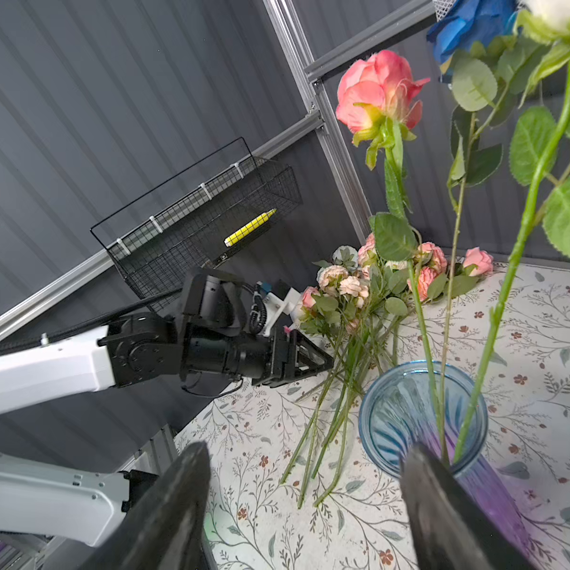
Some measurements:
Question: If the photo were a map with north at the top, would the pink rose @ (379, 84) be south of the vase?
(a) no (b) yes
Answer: (a) no

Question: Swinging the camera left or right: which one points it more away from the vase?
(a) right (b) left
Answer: (b) left

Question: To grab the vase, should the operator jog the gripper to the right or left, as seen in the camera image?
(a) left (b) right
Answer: (b) right

